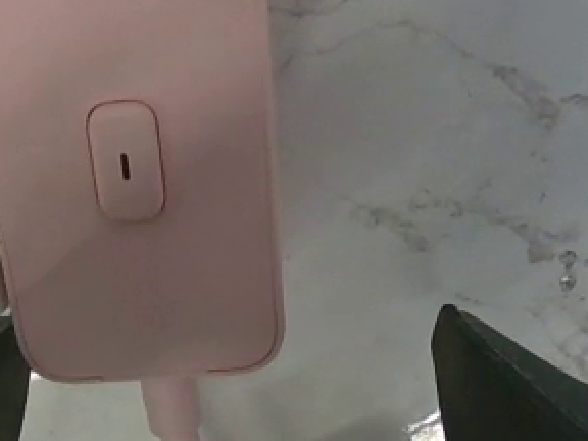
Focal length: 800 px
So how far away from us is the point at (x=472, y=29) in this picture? Approximately 5.6 inches.
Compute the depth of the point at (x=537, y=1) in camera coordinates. Approximately 5.6 inches.
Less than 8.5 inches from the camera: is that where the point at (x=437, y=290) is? Yes.
